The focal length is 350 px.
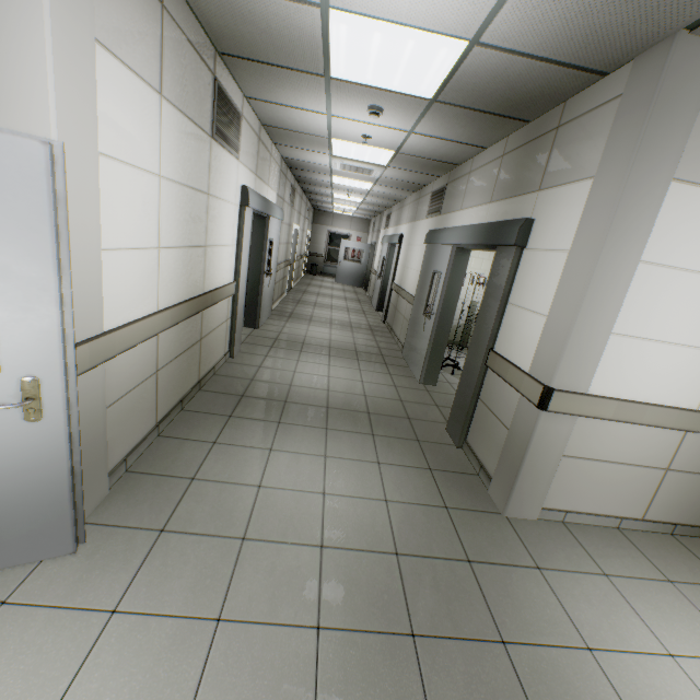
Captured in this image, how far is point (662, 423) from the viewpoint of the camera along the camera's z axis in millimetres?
2639

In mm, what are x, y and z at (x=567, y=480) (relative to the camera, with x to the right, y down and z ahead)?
(1746, 1051, 2814)

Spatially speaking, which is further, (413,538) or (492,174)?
(492,174)

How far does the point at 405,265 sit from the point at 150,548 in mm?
7299

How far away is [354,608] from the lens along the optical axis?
192 centimetres

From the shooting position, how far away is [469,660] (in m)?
1.77

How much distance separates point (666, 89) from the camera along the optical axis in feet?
6.57

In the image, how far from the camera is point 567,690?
171cm

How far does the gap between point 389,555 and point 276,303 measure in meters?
7.78

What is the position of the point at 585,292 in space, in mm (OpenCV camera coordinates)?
(1572, -383, 2334)

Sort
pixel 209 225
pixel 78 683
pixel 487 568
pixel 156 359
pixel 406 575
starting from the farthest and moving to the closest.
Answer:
pixel 209 225 > pixel 156 359 > pixel 487 568 > pixel 406 575 > pixel 78 683

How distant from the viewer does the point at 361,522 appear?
2.53 meters

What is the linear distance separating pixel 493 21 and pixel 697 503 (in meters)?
3.95

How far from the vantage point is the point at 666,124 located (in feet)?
6.75

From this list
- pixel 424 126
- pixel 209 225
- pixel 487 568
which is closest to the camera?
pixel 487 568

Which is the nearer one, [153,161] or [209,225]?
[153,161]

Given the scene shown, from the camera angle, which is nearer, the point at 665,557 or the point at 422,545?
the point at 422,545

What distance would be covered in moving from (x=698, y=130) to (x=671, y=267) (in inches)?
31.6

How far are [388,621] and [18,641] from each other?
67.1 inches

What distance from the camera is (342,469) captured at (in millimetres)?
3078

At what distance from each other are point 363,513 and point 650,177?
9.51 ft

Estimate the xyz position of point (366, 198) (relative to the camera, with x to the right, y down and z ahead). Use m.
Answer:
(0.51, -4.60, 10.62)

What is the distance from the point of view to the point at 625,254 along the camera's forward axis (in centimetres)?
227
